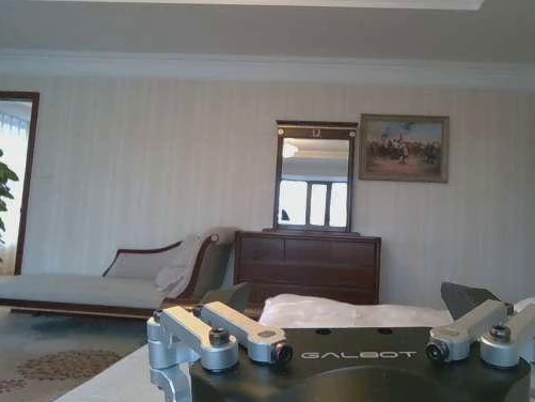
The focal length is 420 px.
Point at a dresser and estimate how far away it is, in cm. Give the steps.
Pixel: (336, 266)
Edges: (234, 273), (378, 273)
Size in the image = 378 − 234 = 144 px
Actual size ≈ 113.4 cm
Depth = focal length × actual size / size in the image = 420 × 113.4 / 144 = 330.8 cm
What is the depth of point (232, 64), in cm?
392.8
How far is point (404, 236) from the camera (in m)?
3.752
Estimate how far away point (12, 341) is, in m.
2.979
